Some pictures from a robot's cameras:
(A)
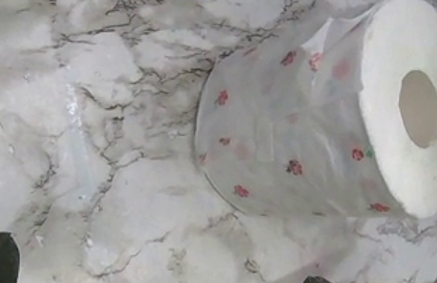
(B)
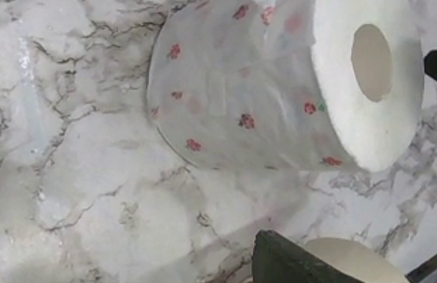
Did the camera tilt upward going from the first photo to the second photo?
no

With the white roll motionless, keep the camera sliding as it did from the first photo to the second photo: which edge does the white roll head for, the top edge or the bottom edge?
the top edge

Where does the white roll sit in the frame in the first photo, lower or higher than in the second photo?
lower

